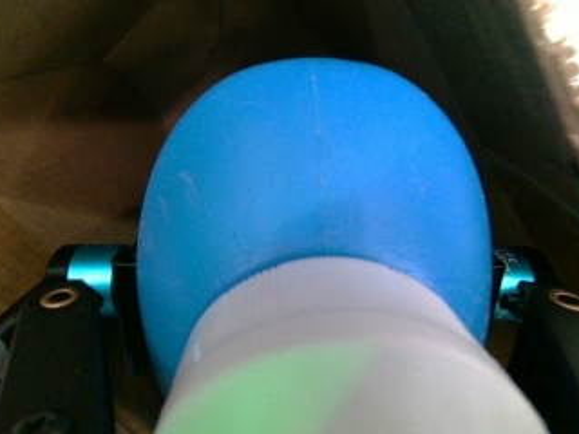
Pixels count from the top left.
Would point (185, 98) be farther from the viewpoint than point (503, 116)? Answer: yes
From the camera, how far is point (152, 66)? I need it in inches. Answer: It's 8.0 in away.
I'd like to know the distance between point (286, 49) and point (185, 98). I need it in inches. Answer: It comes to 2.4 in.
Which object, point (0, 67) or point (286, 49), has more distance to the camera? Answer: The farther one is point (286, 49).
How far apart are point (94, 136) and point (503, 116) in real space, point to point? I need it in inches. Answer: Just about 5.2 in.
